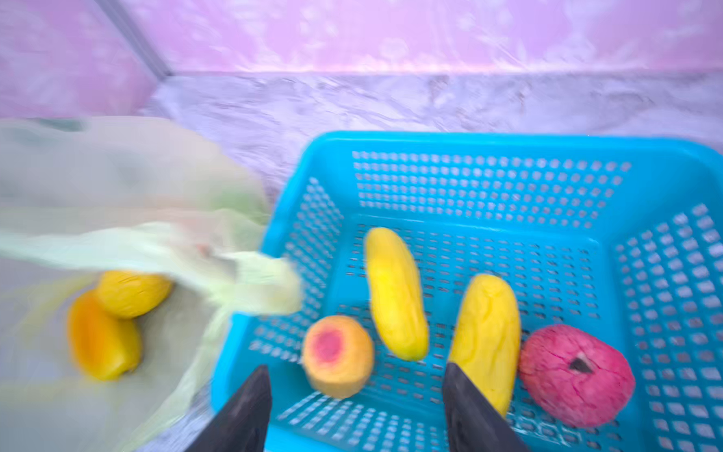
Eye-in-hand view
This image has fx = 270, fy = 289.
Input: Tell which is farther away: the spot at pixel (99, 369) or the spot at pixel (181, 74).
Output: The spot at pixel (181, 74).
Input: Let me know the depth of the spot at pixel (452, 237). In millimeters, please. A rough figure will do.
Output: 329 millimetres.
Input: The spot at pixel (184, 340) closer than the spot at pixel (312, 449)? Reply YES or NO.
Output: NO.
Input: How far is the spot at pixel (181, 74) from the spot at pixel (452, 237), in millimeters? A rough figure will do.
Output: 737 millimetres.
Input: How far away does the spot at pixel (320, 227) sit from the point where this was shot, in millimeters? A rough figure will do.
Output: 306 millimetres.
